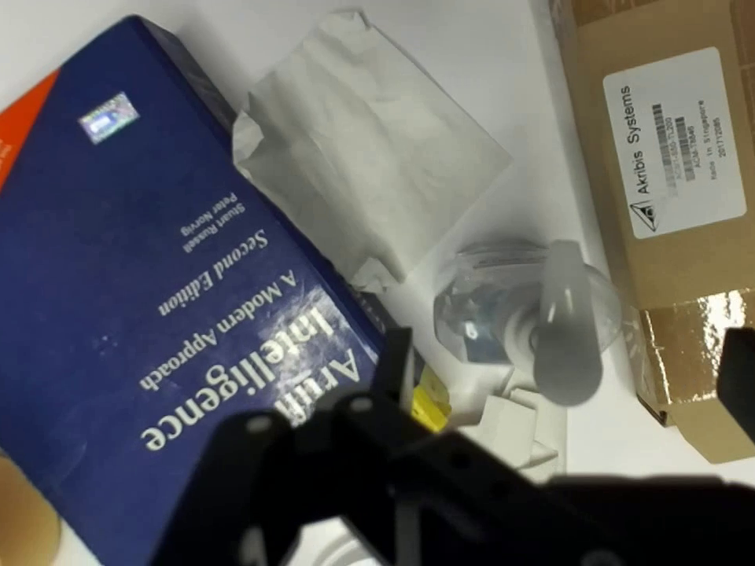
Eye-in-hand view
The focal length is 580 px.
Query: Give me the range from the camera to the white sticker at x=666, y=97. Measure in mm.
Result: About 261 mm from the camera.
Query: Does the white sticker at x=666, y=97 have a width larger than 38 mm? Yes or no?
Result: Yes.
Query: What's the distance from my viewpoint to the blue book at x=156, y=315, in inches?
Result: The depth is 10.9 in.
